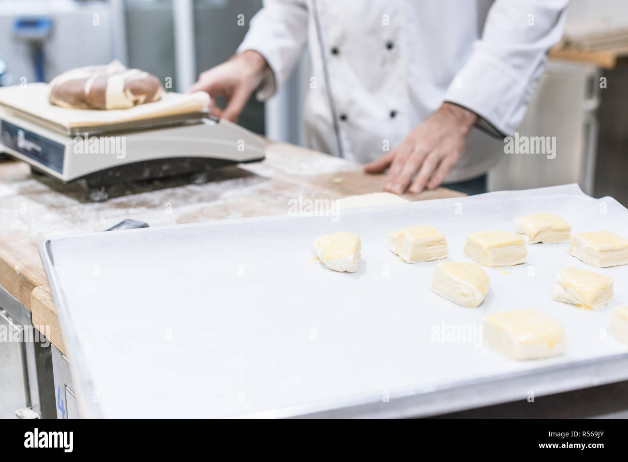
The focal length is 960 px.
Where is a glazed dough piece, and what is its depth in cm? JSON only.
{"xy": [524, 334], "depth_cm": 85.2}
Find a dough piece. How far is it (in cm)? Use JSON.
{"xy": [104, 87], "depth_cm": 127.2}
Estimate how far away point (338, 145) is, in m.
1.634
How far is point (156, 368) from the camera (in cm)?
85.0
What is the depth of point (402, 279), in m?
0.986
